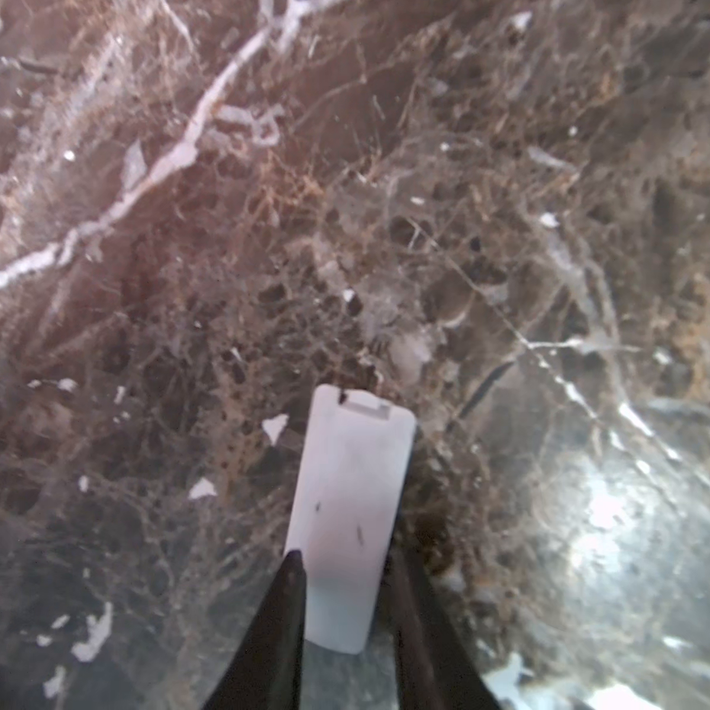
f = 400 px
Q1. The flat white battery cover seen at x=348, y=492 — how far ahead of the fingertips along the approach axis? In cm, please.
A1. 1.1

